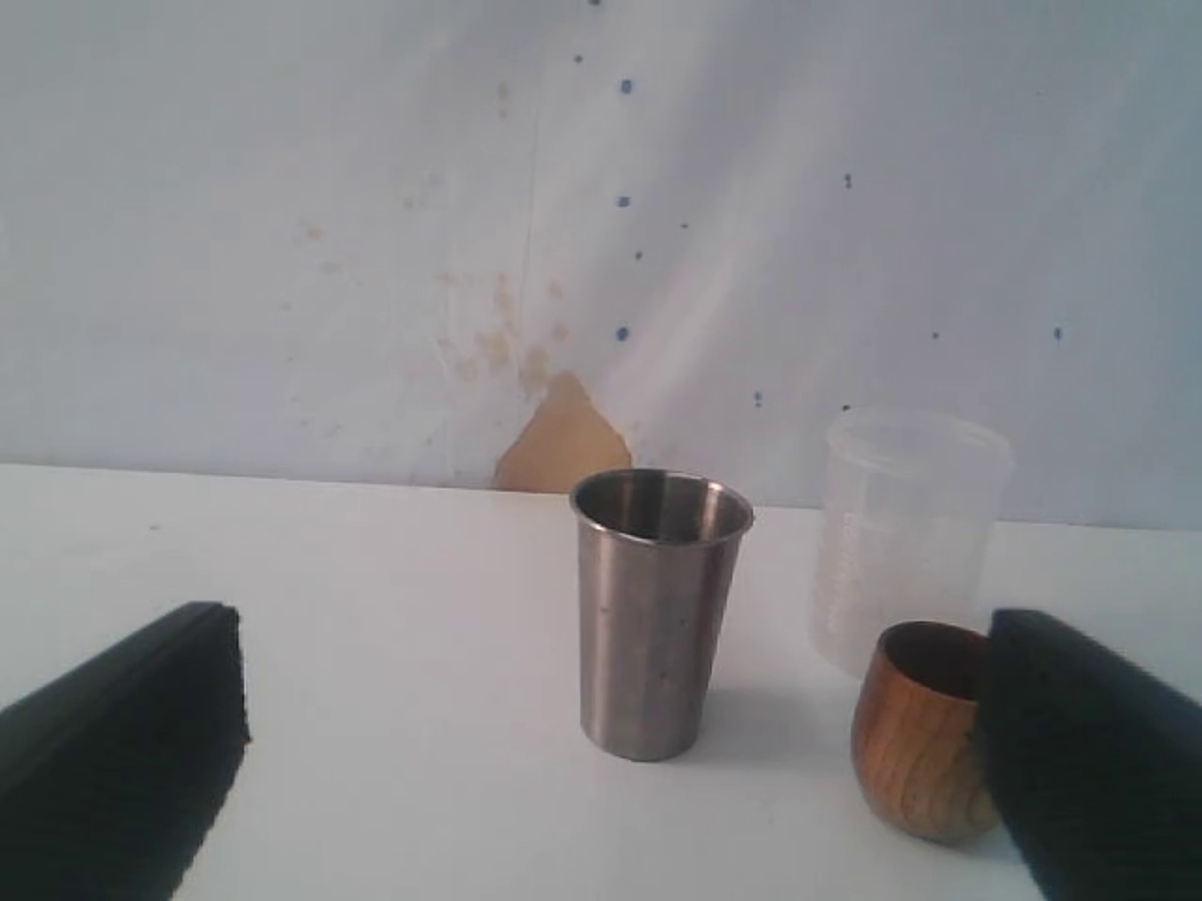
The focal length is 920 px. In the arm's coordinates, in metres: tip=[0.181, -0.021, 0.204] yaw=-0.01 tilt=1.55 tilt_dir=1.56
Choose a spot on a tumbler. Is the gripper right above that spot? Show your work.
Tumbler: pixel (660, 610)
Spot straight below the gripper: below the image
Gap right in the image ≈ 0.040 m
Gap up in the image ≈ 0.250 m
Image right, in the arm's axes = (cos(yaw), sin(yaw)) = (cos(-0.01), sin(-0.01)) = (1.000, -0.010)
Image up, in the arm's axes = (-sin(yaw), cos(yaw)) = (0.010, 1.000)
Move = gap right × image right + gap up × image up = 0.040 × (1.000, -0.010) + 0.250 × (0.010, 1.000) = (0.043, 0.250) m
New position = tip + move = (0.181, -0.021) + (0.043, 0.250) = (0.224, 0.229) m
Length of the move = √(0.043² + 0.250²) = 0.254 m
Lined up (within 0.02 m)? 0.254 ≥ 0.02, so no
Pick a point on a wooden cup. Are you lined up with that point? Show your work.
Wooden cup: pixel (923, 731)
Spot straight below the gripper: below the image
Gap right in the image ≈ 0.152 m
Gap up in the image ≈ 0.213 m
Image right, in the arm's axes = (cos(yaw), sin(yaw)) = (cos(-0.01), sin(-0.01)) = (1.000, -0.010)
Image up, in the arm's axes = (-sin(yaw), cos(yaw)) = (0.010, 1.000)
Move = gap right × image right + gap up × image up = 0.152 × (1.000, -0.010) + 0.213 × (0.010, 1.000) = (0.154, 0.211) m
New position = tip + move = (0.181, -0.021) + (0.154, 0.211) = (0.335, 0.190) m
Length of the move = √(0.154² + 0.211²) = 0.261 m
Lined up (within 0.02 m)? 0.261 ≥ 0.02, so no
